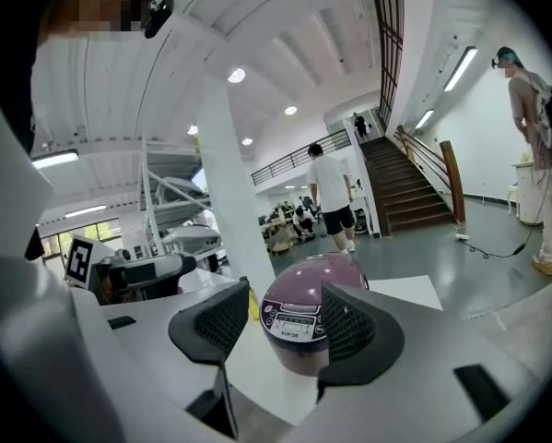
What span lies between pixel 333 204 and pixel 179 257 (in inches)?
69.78

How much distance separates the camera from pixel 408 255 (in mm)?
1269

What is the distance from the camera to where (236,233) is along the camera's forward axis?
3.239 ft

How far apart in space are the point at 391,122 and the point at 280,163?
5.42m

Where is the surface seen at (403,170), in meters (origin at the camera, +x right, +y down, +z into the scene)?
(3.172, -1.258, 2.579)

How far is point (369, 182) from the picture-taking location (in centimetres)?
194.7

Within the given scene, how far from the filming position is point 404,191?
222.4 centimetres

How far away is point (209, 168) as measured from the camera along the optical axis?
3.212 feet

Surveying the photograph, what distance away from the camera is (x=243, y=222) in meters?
1.03

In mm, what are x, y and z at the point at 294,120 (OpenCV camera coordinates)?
(931, -5288, 6242)

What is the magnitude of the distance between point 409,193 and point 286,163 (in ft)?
19.57

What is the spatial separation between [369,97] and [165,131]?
7780mm

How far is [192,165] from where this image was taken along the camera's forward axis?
1256 mm

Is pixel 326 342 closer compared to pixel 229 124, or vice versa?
pixel 326 342

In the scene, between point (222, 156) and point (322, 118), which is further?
point (322, 118)

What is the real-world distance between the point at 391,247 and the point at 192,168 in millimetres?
2711

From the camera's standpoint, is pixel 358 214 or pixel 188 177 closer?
pixel 188 177

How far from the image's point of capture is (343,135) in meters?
5.24

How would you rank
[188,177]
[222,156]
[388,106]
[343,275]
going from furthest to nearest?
1. [388,106]
2. [188,177]
3. [222,156]
4. [343,275]

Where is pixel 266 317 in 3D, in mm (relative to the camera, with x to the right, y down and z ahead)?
(-22, 212, 277)

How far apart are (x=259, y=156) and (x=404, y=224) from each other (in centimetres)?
773.8

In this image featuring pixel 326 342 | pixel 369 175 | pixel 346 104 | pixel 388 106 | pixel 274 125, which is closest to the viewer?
pixel 326 342

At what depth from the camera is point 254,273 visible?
3.449ft
